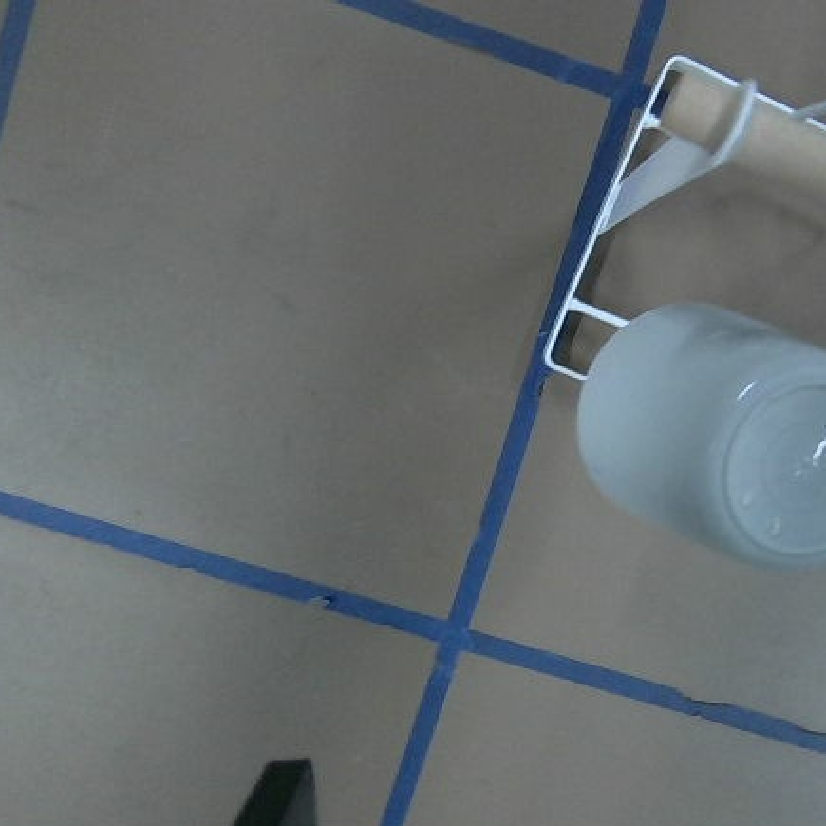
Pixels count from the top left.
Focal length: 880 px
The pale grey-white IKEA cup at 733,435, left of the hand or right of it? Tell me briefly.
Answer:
Right!
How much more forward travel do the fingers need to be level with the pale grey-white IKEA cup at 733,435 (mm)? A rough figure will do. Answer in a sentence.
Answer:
The pale grey-white IKEA cup at 733,435 is 61 millimeters ahead.
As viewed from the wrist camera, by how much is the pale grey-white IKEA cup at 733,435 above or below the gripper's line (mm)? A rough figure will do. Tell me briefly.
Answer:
Estimate: 58 millimeters up.
